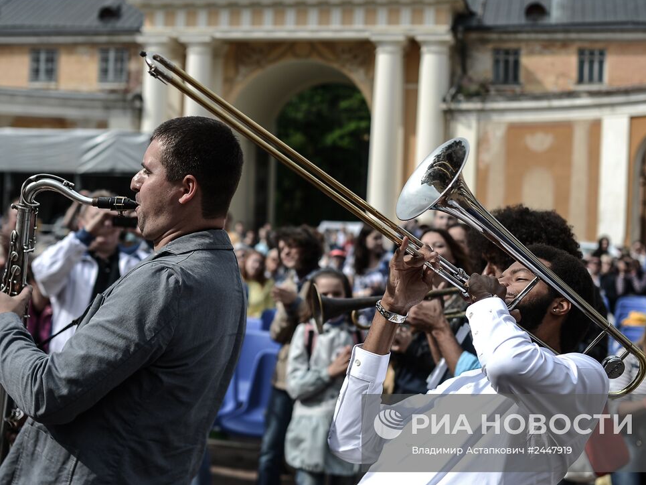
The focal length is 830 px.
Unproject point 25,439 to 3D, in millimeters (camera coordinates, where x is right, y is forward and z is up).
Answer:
(-878, 2509, -581)

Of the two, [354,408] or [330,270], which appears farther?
[330,270]

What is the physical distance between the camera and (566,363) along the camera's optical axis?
2.29m

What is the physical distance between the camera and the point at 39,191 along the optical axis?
3.22 m

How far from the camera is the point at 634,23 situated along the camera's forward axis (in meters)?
32.3

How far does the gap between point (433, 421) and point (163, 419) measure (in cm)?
79

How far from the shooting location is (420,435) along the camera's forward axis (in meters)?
2.47

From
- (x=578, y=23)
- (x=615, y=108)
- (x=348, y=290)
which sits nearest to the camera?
(x=348, y=290)

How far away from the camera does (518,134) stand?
29.7 m

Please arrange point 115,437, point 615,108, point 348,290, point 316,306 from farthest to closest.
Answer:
point 615,108 > point 348,290 > point 316,306 > point 115,437

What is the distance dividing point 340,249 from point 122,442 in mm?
7161

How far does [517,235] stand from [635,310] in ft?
25.0

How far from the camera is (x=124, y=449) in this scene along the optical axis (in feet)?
7.75

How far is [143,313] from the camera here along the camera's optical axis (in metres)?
2.27

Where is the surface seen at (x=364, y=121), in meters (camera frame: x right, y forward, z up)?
(2.35, 47.09, 6.84)

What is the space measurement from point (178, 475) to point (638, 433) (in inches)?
117

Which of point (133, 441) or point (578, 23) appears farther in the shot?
point (578, 23)

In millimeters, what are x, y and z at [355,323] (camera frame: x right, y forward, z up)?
(177, 4486, -434)

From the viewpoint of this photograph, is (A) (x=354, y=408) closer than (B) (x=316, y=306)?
Yes

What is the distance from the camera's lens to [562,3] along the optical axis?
35388 millimetres

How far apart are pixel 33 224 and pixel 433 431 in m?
1.75

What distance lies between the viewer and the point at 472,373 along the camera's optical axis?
8.54 ft

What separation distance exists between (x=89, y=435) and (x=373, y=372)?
83cm
